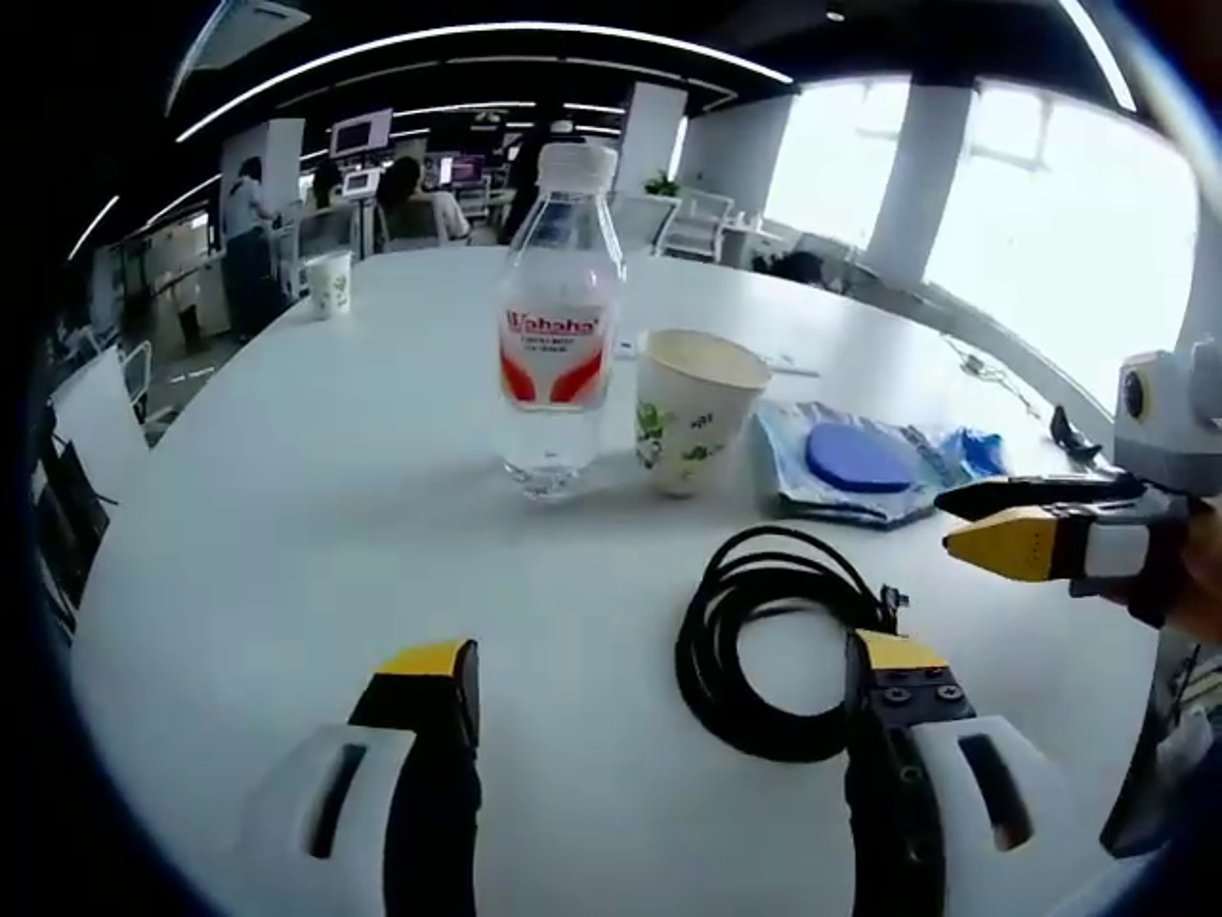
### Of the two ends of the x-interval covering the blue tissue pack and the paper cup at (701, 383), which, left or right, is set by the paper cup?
Left

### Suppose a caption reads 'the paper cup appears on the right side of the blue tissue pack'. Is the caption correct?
No

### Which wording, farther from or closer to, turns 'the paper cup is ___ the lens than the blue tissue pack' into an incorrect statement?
Farther from

